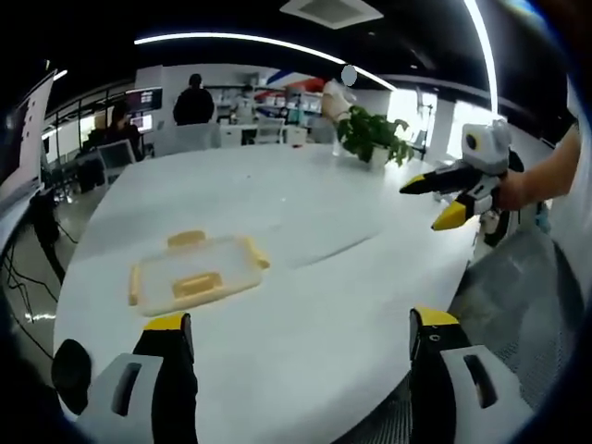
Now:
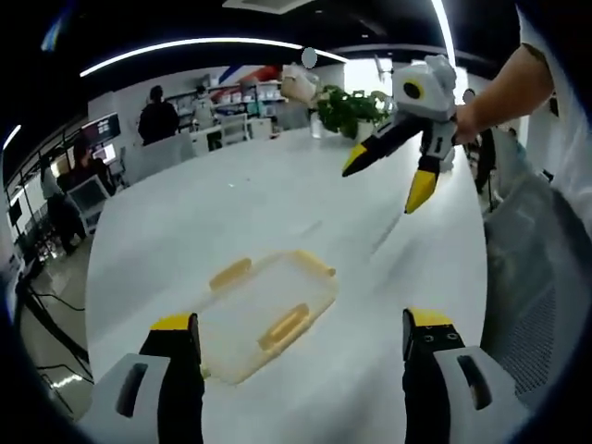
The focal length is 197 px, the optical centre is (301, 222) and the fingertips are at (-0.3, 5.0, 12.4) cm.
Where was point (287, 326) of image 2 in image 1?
[198, 284]
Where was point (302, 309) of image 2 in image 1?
[214, 276]
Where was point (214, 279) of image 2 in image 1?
[170, 238]
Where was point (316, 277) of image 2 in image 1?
[248, 263]
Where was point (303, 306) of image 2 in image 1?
[216, 275]
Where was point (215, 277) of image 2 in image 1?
[171, 237]
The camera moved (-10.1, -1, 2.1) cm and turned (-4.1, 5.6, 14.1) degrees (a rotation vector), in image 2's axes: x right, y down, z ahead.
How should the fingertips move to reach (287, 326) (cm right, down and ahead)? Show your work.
Match in image 1: (198, 284)
Lens distortion: too large to triangulate
Estimated depth: about 15.9 cm
Right of the camera: about -1.3 cm
Down from the camera: about 9.3 cm
From the fingertips = (right, down, depth) - fingertips = (-1.3, 9.3, 15.9) - (-0.3, 5.0, 12.4) = (-1.0, 4.3, 3.5) cm
If I closed now, would that point be between the fingertips? no
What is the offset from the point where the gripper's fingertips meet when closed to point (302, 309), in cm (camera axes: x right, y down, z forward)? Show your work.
Match in image 1: (214, 276)
Lens distortion: too large to triangulate
Estimated depth: about 17.0 cm
Right of the camera: about 0.1 cm
Down from the camera: about 8.1 cm
From the fingertips = (right, down, depth) - fingertips = (0.1, 8.1, 17.0) - (-0.3, 5.0, 12.4) = (0.4, 3.1, 4.6) cm
If I closed now, would that point be between the fingertips? no
